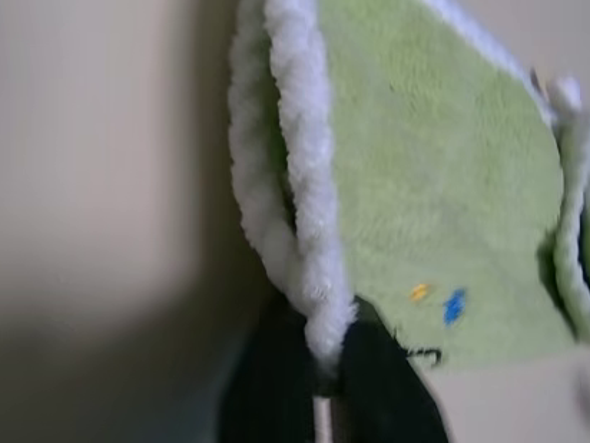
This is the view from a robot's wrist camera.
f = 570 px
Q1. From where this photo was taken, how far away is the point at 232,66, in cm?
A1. Maybe 11.8 centimeters.

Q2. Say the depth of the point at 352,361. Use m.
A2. Looks like 0.091 meters.

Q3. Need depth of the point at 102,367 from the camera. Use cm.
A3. 10.2 centimeters from the camera.

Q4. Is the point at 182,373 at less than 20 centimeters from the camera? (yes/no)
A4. yes

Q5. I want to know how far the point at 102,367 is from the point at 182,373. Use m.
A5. ~0.020 meters

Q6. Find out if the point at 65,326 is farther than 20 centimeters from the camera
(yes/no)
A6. no

